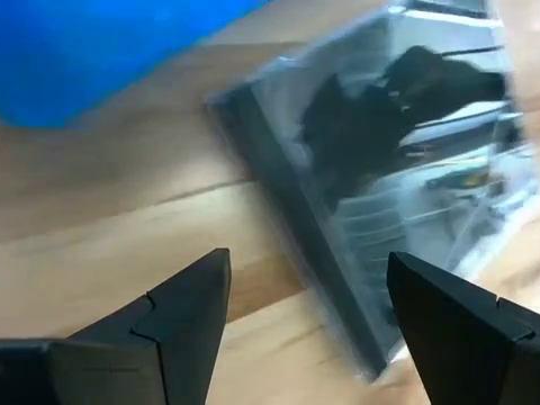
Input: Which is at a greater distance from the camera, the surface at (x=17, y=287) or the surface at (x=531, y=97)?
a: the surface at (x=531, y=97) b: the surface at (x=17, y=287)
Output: a: the surface at (x=531, y=97)
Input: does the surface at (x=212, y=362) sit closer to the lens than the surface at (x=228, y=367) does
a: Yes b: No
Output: a: Yes
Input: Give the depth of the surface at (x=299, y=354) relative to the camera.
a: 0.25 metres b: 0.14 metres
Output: b: 0.14 metres
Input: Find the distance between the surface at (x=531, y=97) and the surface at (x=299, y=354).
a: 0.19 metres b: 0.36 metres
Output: a: 0.19 metres
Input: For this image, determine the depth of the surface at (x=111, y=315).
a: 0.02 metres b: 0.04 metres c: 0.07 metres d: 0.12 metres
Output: c: 0.07 metres
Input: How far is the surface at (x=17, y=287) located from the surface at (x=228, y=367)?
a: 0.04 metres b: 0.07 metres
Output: b: 0.07 metres
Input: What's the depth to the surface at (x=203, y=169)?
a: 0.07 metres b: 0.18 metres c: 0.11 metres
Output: c: 0.11 metres
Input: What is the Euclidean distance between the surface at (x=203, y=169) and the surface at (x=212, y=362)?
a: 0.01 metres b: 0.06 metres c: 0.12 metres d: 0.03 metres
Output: b: 0.06 metres
